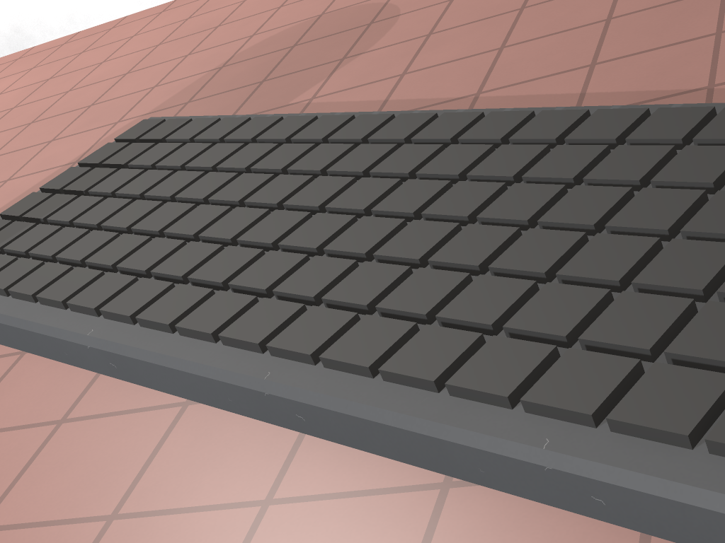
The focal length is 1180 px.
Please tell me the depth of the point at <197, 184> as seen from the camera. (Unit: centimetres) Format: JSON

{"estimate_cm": 38.7}

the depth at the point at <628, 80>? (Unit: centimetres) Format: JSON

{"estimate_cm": 36.9}

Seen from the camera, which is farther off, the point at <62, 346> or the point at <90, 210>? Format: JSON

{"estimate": "point at <90, 210>"}

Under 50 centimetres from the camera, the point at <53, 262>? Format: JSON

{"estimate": true}

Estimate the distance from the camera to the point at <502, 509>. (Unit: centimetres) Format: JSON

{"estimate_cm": 21.7}

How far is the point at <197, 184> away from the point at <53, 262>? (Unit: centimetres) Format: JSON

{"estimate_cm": 5.3}

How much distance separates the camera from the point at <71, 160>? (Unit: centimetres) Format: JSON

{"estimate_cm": 53.8}

